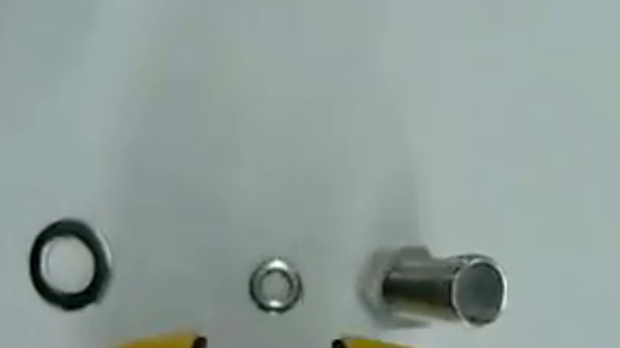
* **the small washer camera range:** 16.2 centimeters
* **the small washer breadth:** 2.0 centimeters
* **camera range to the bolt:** 10.6 centimeters
